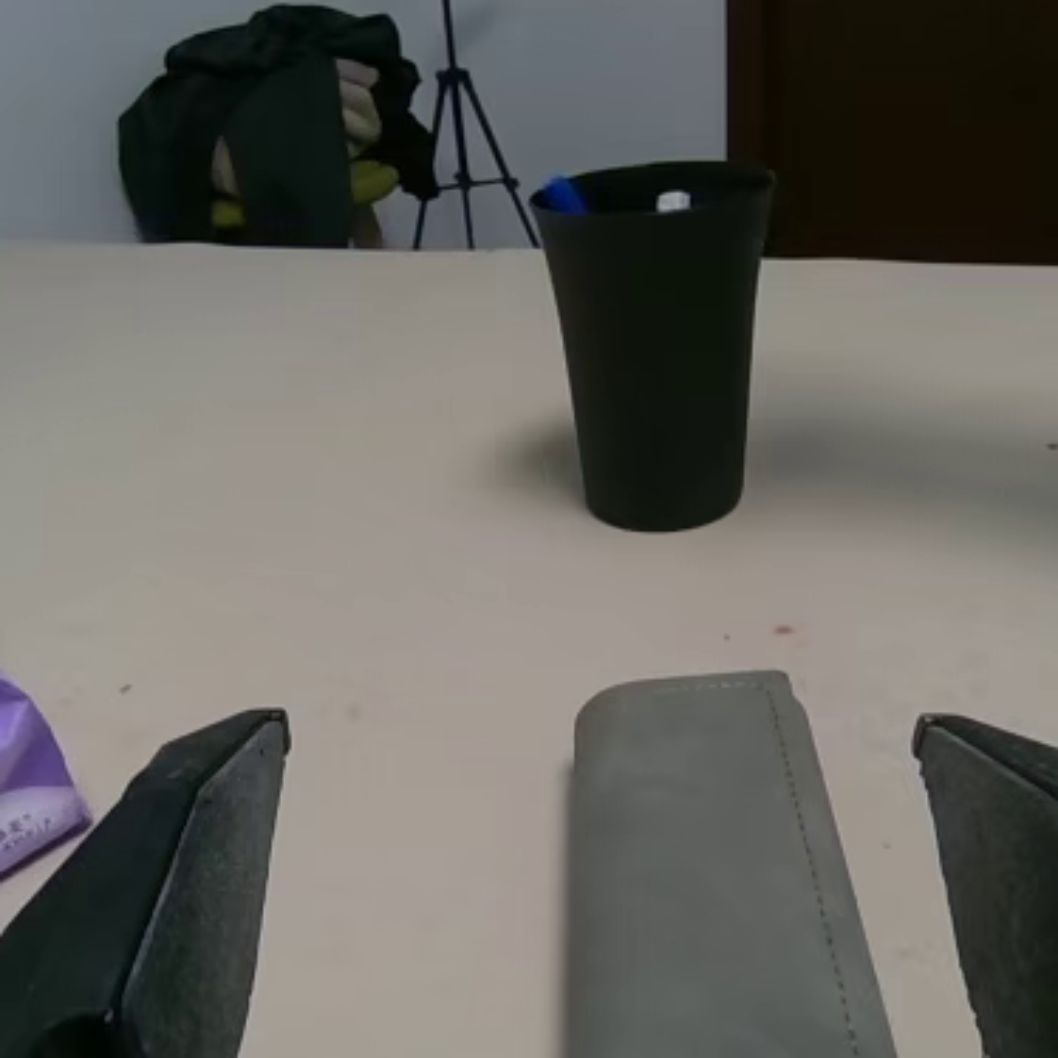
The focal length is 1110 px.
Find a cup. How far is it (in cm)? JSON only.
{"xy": [654, 289], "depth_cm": 34.6}
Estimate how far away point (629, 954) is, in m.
0.205
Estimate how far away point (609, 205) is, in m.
0.395
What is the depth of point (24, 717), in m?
0.271
